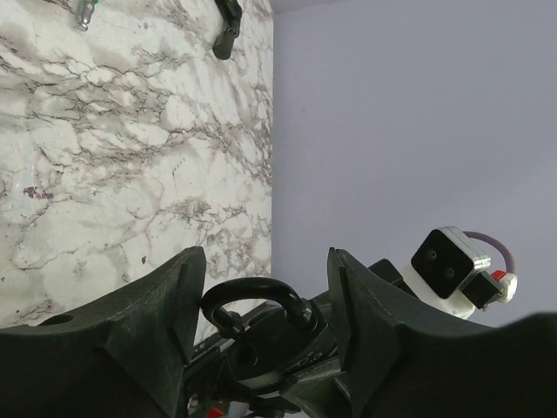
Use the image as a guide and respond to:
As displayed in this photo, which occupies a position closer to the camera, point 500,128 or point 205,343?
point 205,343

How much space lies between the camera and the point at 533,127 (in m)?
0.688

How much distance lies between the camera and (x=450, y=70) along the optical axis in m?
0.740

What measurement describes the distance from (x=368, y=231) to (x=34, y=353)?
776 millimetres

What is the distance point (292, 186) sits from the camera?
84.4cm

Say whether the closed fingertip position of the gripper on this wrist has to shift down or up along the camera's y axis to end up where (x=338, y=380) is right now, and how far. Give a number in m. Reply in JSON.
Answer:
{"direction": "down", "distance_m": 0.074}

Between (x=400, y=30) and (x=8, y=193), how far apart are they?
2.673ft

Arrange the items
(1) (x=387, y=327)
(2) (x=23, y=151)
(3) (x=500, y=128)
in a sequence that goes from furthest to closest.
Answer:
(3) (x=500, y=128), (2) (x=23, y=151), (1) (x=387, y=327)

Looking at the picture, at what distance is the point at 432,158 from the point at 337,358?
0.669 meters

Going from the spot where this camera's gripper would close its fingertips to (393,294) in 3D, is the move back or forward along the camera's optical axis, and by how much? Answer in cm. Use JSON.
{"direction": "back", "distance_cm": 5.8}

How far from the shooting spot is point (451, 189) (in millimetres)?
734

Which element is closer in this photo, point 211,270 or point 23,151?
point 23,151

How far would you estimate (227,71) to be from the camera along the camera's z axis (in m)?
0.604

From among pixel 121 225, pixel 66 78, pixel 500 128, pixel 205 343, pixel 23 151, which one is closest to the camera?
pixel 23 151

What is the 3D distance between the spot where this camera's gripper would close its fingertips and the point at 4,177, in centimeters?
23.1

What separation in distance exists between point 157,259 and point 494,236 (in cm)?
66.4

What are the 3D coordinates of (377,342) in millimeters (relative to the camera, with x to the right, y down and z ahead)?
(21, 29, 75)

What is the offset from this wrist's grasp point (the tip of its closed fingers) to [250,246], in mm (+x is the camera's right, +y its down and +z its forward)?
(-58, 49, 559)

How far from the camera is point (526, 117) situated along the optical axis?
0.691 m

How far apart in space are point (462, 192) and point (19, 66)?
755mm

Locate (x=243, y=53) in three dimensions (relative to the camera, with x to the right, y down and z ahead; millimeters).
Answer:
(-76, -315, 671)

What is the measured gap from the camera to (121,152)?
365 millimetres

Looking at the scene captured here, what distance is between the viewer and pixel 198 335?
51.6cm

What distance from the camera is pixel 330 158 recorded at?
2.684ft

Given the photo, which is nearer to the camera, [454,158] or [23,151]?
[23,151]

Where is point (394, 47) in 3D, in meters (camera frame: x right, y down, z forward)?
(0.260, -0.381, 0.778)

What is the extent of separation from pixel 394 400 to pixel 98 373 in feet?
0.190
